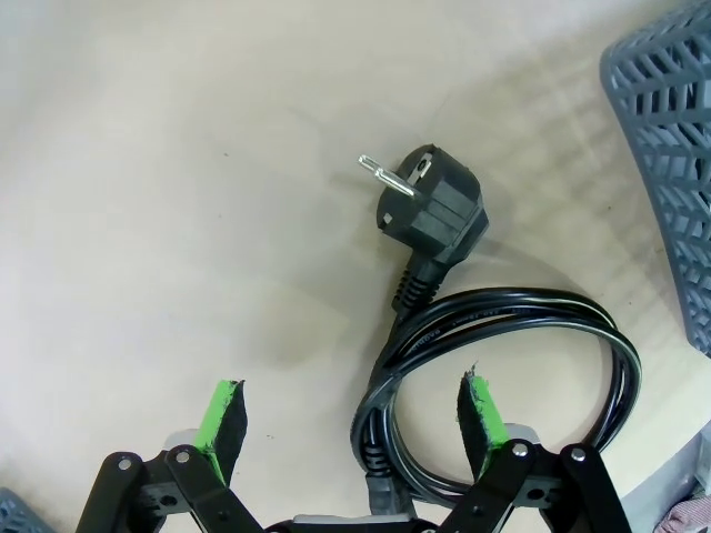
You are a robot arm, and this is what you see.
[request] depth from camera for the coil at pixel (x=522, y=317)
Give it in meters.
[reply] Around 0.159 meters
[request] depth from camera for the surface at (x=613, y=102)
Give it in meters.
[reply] Around 0.155 meters
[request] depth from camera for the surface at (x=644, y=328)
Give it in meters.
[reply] Around 0.191 meters
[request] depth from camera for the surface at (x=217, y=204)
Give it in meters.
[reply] Around 0.162 meters
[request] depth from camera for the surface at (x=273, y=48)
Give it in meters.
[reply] Around 0.146 meters
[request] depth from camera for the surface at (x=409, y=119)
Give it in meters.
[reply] Around 0.157 meters
